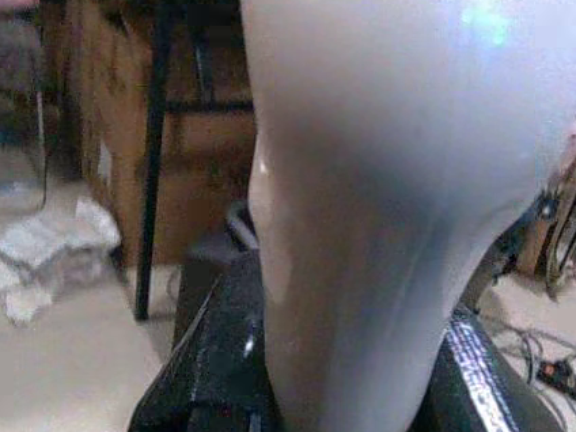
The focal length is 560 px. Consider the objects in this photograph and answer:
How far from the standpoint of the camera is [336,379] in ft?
0.188

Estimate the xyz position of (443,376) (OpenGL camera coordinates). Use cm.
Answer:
(1.7, -1.8, -6.2)

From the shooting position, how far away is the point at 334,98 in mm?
56

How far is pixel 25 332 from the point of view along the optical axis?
1.029 m

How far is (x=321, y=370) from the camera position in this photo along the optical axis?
0.188ft

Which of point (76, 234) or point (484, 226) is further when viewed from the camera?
point (76, 234)

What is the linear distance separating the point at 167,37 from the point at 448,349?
886 millimetres

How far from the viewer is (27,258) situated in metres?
1.091

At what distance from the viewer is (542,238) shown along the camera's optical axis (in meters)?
1.503

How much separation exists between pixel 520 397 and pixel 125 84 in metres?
1.128

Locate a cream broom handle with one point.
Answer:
[410, 190]

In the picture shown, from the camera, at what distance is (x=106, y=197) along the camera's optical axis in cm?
128.2

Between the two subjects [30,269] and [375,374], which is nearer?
[375,374]

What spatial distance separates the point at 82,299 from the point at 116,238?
14.6 cm

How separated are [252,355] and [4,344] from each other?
1087 mm

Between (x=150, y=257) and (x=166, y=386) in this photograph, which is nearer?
(x=166, y=386)

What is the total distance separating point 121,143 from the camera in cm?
114.8

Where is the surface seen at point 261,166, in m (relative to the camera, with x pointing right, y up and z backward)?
(-0.003, 0.005, -0.061)
